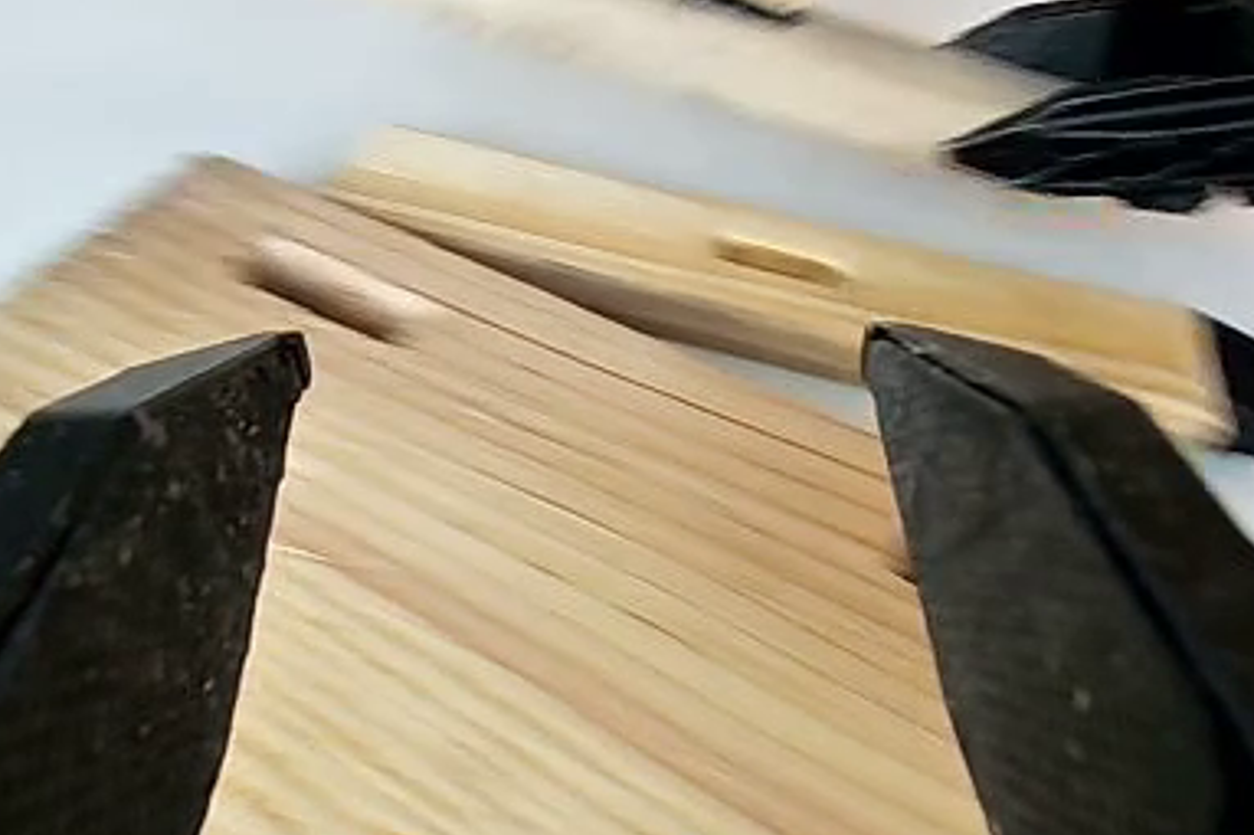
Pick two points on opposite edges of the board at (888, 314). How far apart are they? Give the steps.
Actual span: about 21.0 cm
Edges: (336, 185), (1222, 393)
Span in pixels = sqrt((1222 - 336)^2 + (393 - 185)^2) = 910 px
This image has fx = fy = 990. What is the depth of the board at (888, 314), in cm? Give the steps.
Distance from the camera = focal length * actual span / span in pixels = 990 * 21.0 / 910 = 22.8 cm
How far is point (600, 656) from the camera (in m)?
0.155
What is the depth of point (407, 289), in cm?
21.1
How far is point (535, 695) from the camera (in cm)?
14.8
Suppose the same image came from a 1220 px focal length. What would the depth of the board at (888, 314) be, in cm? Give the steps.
Distance from the camera = focal length * actual span / span in pixels = 1220 * 21.0 / 910 = 28.2 cm
